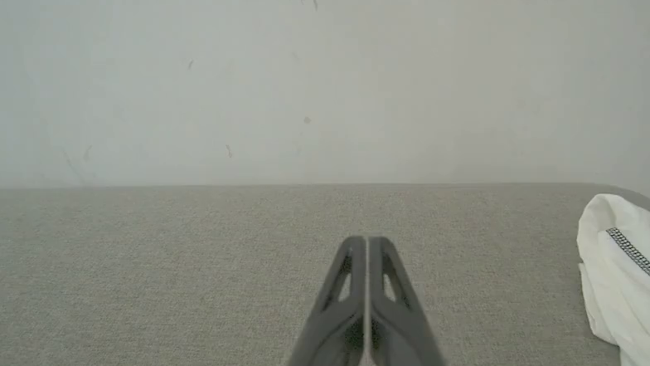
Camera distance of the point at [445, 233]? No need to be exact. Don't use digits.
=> Thirty-five centimetres.
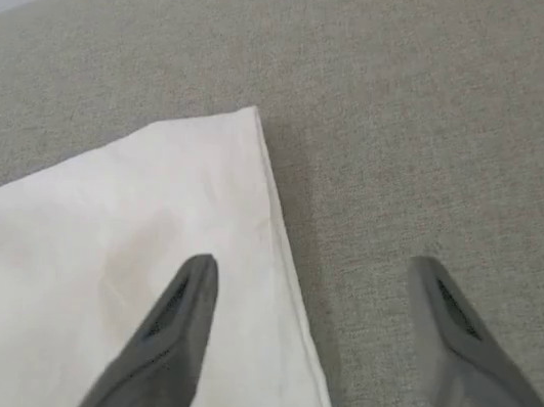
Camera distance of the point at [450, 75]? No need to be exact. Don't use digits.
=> Twenty-three centimetres.
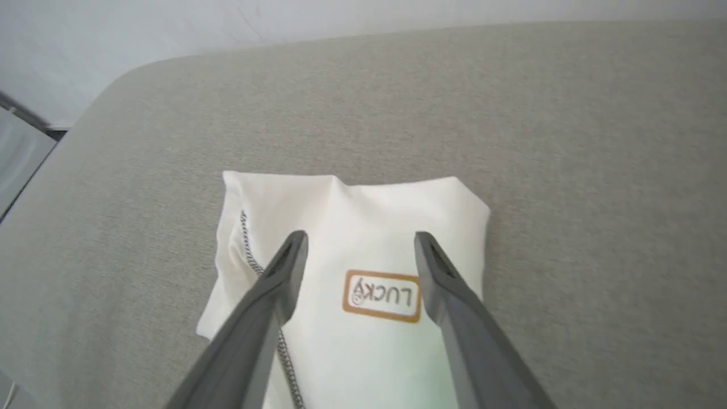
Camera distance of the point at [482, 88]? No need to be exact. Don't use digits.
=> Twenty-three centimetres.
